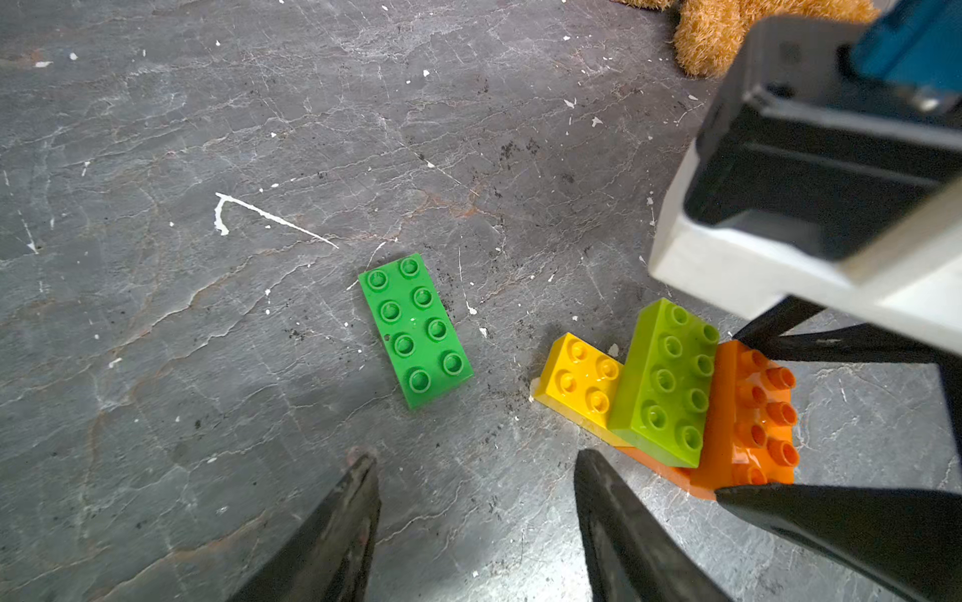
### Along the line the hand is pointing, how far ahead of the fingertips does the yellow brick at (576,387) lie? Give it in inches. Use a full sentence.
The fingertips would come level with the yellow brick at (576,387) after a forward move of 2.3 inches.

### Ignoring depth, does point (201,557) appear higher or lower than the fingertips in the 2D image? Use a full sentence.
Point (201,557) is lower in the 2D image.

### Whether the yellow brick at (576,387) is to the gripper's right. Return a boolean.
True

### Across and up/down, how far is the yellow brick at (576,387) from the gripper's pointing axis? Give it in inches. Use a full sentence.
In gripper coordinates, pointing the fingers straight at the yellow brick at (576,387) calls for a shift of 1.8 inches to the right and 0.9 inches down.

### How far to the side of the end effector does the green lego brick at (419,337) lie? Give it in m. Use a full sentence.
With respect to the gripper tips, the lateral displacement of the green lego brick at (419,337) is 0.028 metres to the left.

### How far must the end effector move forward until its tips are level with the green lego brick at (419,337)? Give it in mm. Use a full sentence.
Moving straight along its axis, the tool tip reaches the level of the green lego brick at (419,337) after 66 millimetres.

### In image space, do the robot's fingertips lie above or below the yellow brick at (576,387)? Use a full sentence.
In the picture, the robot's fingertips are below the yellow brick at (576,387).

